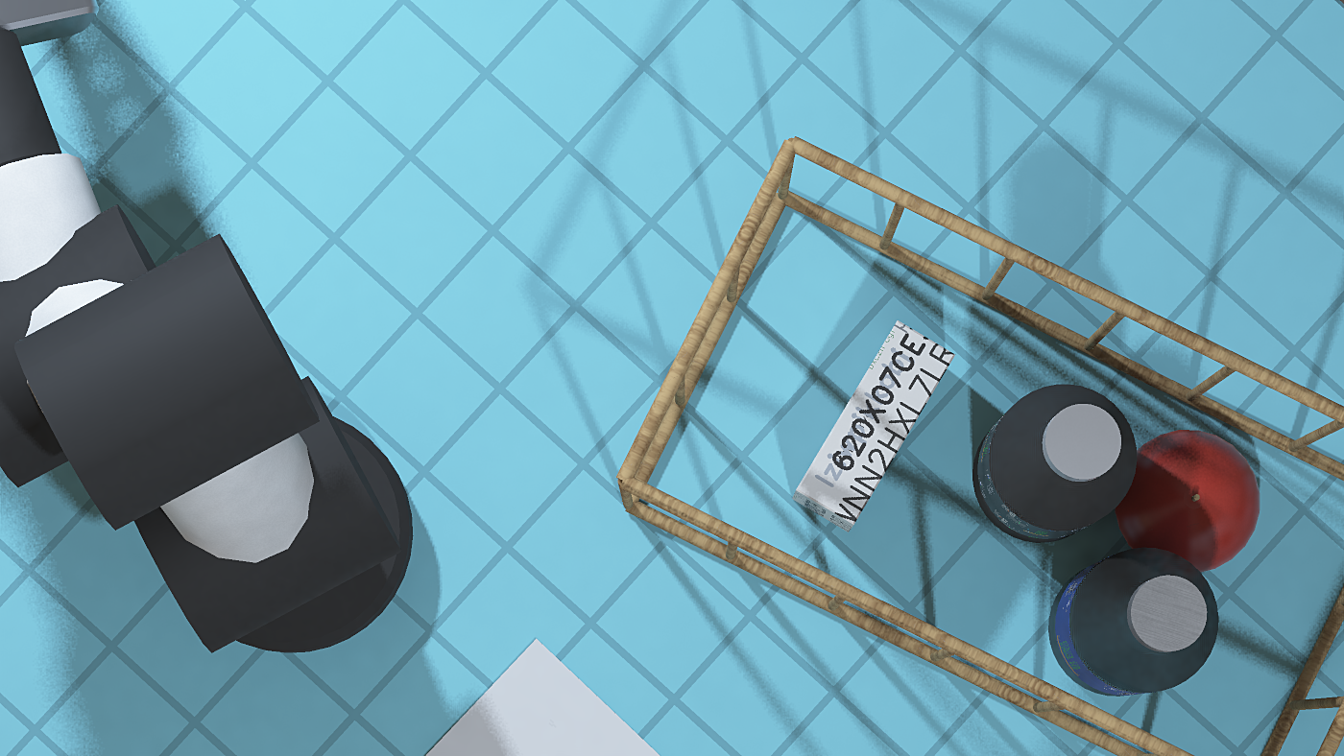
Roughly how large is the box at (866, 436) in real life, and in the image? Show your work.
True span ≈ 8.9 cm
Endpoints: (820, 515), (925, 338)
Apparent span = √((925 − 820)² + (515 − 338)²) = 206 px
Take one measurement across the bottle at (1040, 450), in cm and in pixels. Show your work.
True span ≈ 5.9 cm
Endpoints: (1004, 414), (1105, 515)
Apparent span = √((1105 − 1004)² + (515 − 414)²) = 143 px
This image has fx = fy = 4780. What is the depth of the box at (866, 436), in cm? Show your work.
Distance from the camera = focal length × true span / apparent span = 4780 × 8.9 / 206 = 206.5 cm
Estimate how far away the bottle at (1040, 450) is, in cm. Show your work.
Distance from the camera = focal length × true span / apparent span = 4780 × 5.9 / 143 = 197.2 cm
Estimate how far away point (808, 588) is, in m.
2.108
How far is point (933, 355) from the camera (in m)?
2.050
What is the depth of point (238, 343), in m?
1.781
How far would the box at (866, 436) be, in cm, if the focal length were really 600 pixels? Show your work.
Distance from the camera = focal length × true span / apparent span = 600 × 8.9 / 206 = 25.9 cm
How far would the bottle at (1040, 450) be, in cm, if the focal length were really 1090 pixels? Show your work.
Distance from the camera = focal length × true span / apparent span = 1090 × 5.9 / 143 = 45.0 cm
